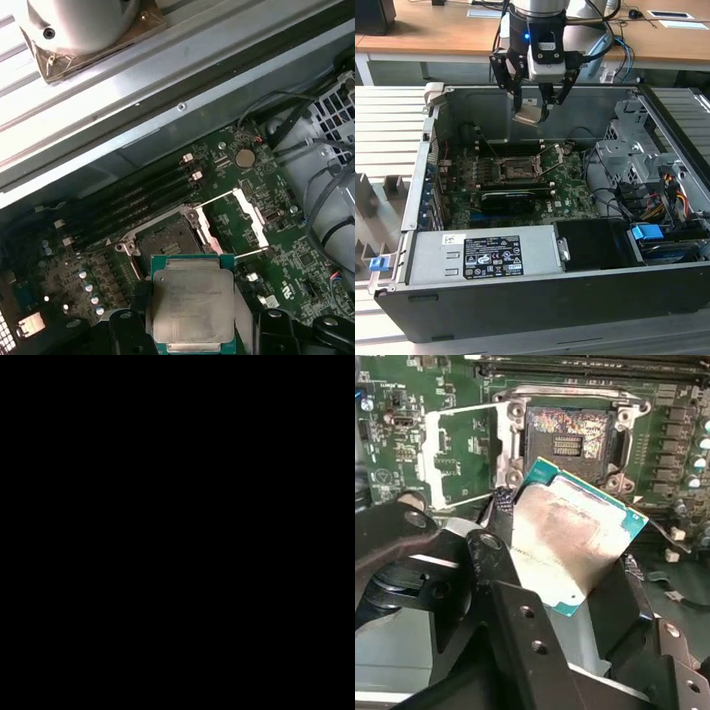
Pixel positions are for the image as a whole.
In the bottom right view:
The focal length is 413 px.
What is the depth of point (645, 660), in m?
0.11
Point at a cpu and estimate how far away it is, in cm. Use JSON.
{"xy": [566, 543], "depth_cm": 14.5}
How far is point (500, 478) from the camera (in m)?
0.29
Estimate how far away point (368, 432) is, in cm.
27.8
